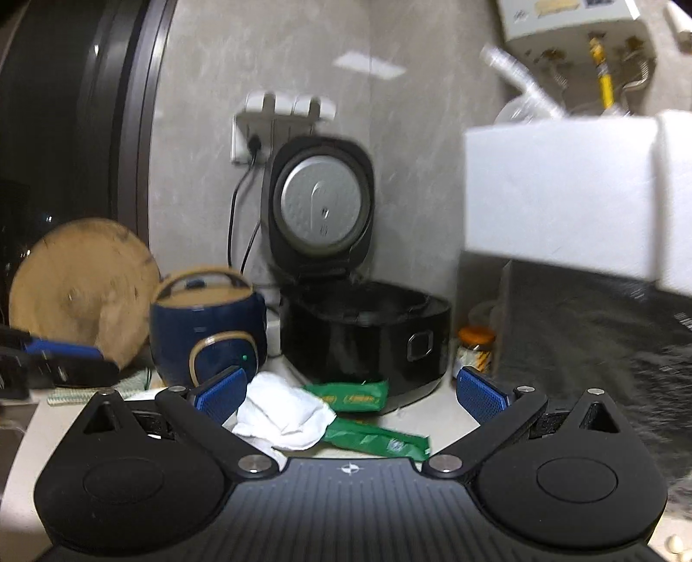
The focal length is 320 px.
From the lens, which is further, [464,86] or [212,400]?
[464,86]

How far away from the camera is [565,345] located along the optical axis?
1.090 ft

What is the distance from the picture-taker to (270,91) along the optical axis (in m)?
0.650

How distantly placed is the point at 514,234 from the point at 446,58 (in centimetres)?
50.6

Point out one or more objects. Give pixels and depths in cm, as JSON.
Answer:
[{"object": "orange-lidded jar", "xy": [476, 346], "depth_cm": 53.2}, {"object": "black rice cooker", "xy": [368, 342], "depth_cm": 45.4}, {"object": "blue pot", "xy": [208, 324], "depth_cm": 44.7}, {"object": "crumpled white tissue", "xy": [286, 415], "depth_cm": 37.5}, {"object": "white box", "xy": [562, 195], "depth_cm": 28.9}, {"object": "black bag", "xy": [584, 346], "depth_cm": 30.7}]

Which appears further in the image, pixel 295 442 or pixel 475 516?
pixel 295 442

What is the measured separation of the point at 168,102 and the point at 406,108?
0.562 m

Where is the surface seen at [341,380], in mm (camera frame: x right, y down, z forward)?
(-13, 133, 476)

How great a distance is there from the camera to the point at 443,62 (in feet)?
1.885

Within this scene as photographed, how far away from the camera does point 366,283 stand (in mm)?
717

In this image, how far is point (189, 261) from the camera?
63.8 centimetres

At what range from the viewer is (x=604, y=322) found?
0.914 feet

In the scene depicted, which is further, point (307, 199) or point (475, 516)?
point (307, 199)

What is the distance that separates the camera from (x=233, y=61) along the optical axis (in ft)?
1.917

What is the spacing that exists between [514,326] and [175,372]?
20.13 inches

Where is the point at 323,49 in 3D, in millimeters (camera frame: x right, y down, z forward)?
(-72, -655, 691)

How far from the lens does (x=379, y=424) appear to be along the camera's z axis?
0.471 m

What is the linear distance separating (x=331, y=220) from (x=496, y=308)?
1.307 feet
